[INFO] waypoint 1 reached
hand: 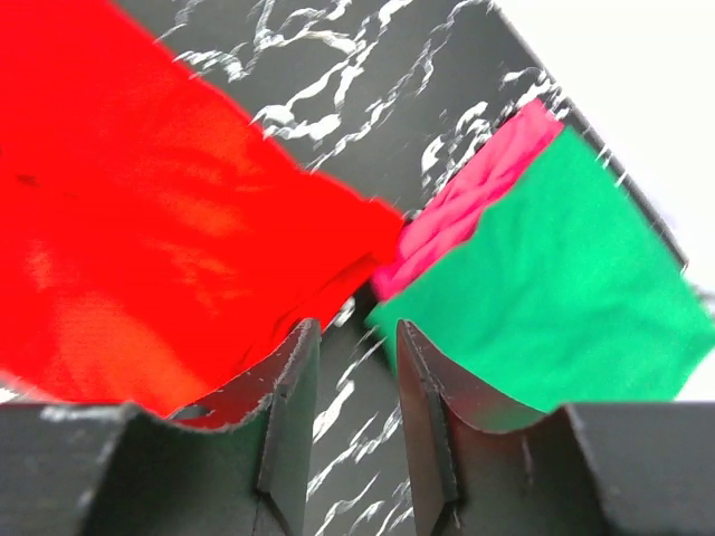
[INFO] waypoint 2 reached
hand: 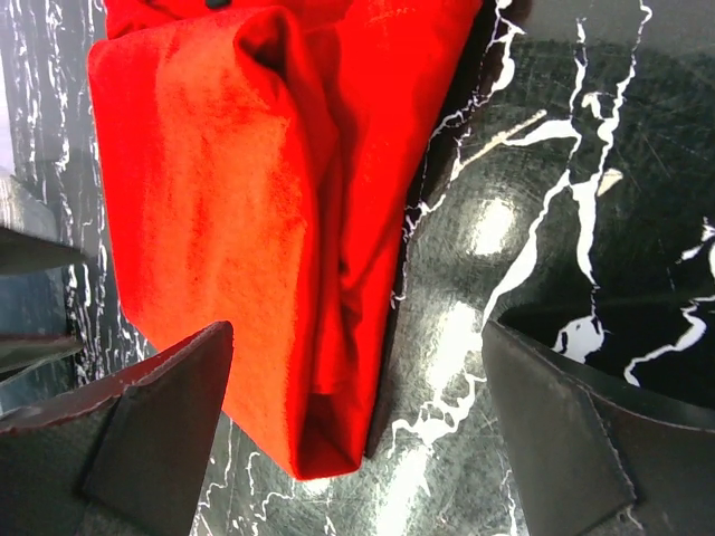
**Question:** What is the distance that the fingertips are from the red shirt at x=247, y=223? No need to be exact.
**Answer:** About 69 mm.

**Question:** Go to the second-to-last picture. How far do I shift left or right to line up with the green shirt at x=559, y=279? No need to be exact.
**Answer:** 154 mm to the right.

